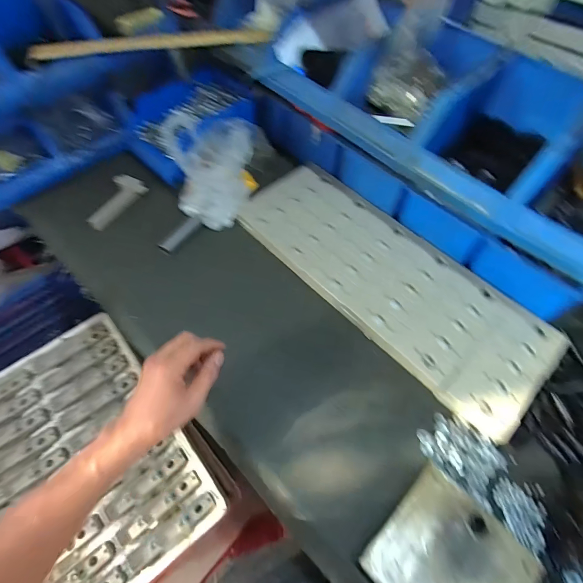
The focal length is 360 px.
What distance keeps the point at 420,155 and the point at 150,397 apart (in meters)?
0.478

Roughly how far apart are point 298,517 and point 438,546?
0.164 m

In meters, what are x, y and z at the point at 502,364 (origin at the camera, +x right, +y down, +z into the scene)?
(0.314, 0.108, 0.530)

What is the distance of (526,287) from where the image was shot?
1.846 feet

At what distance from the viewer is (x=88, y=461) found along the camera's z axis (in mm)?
382

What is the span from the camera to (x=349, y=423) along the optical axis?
0.497m

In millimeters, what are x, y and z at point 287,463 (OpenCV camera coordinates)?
(-5, 220, 458)

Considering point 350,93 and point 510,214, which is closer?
point 510,214

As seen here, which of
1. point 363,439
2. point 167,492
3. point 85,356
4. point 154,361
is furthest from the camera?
point 85,356

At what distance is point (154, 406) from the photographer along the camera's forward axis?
0.399 meters

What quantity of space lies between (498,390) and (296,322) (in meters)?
0.312

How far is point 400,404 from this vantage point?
20.21 inches

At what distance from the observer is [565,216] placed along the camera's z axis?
508 millimetres

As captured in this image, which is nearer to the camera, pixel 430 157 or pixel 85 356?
pixel 430 157

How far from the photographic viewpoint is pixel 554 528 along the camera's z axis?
431mm

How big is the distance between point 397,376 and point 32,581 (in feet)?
1.544

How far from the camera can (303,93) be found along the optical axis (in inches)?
23.12

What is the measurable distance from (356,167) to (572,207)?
0.347 meters

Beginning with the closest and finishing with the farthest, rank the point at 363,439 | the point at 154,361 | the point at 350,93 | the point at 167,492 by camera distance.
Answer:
the point at 154,361, the point at 363,439, the point at 350,93, the point at 167,492

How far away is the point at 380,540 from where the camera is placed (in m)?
0.405

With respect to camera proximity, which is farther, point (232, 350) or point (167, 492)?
point (167, 492)

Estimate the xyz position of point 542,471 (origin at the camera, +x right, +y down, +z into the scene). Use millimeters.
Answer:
(331, 236, 470)

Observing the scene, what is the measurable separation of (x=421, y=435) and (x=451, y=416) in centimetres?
5.1
